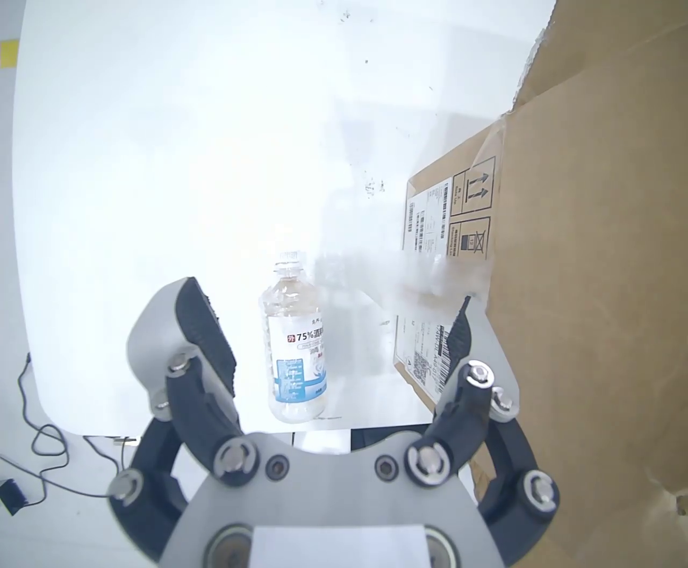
the white label at (299, 373) long side (centimetres): 8.8
the white label at (299, 373) breadth (centimetres): 5.3
